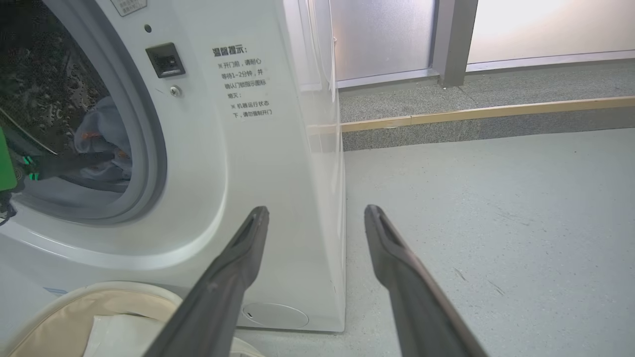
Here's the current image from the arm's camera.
Find the distance between the washing machine at 258,164 and the point at 516,295. [centimeters] Tell me briefly.

They're about 54.4 cm apart.

Which one is more in the foreground, the washing machine at 258,164 or the point at 445,251? Tell me briefly.

Closer: the washing machine at 258,164

Report the depth value at the point at 292,306. [centimeters] Tell me briefly.

Depth: 37.2 cm.

In this picture, how far from the camera is the point at 420,174, in centimeters? Tell me briefly.

Maybe 77.4 cm.

What is the distance between the camera and the point at 301,206, in centimeters? Tell me briefly.

Somewhere near 23.8 cm.

Taking 59 cm as the threshold, is the point at 291,214 beyond it from the camera?

no

